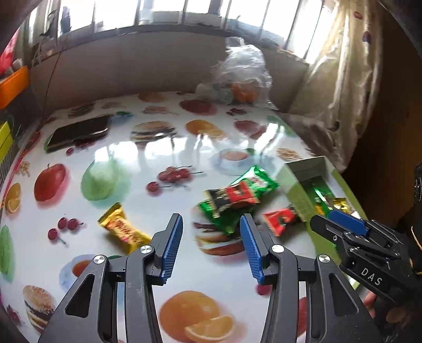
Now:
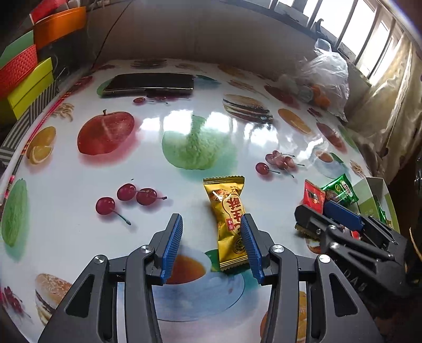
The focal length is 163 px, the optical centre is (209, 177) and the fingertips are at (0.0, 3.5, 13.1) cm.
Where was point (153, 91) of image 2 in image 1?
[79, 140]
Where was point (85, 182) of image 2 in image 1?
[41, 221]
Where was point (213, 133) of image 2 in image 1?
[116, 166]
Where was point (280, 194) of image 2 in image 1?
[168, 206]
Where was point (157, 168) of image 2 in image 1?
[78, 203]
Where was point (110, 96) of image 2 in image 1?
[52, 151]
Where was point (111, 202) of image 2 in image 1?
[55, 231]
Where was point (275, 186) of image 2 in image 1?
[164, 200]
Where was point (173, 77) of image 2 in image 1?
[94, 122]
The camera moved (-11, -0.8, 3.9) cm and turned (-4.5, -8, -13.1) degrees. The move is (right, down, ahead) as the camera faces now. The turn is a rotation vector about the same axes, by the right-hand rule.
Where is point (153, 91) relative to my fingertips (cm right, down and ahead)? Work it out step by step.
Same point in image 1: (79, 140)
Lens distortion: too large to triangulate
Estimated depth ≈ 23.2 cm
Right of the camera ≈ -9.3 cm
Down from the camera ≈ -14.2 cm
From the fingertips = (right, down, depth) − fingertips = (-9.3, -14.2, 23.2) − (0.0, 3.5, 13.1) = (-9.3, -17.7, 10.1) cm
Between the fingers? no
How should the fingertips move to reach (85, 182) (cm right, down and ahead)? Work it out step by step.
Same point in image 1: (41, 221)
Lens distortion: too large to triangulate
Estimated depth ≈ 13.1 cm
Right of the camera ≈ -12.7 cm
Down from the camera ≈ 0.6 cm
From the fingertips = (right, down, depth) − fingertips = (-12.7, 0.6, 13.1) − (0.0, 3.5, 13.1) = (-12.7, -2.9, 0.0) cm
Between the fingers? no
